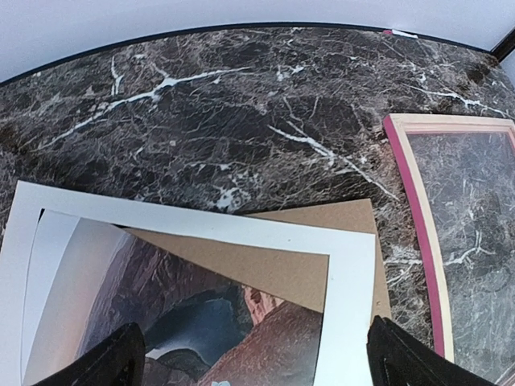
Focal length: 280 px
[INFO] sideways alignment to the brown cardboard board at pixel <294, 277>: 3.7 cm right
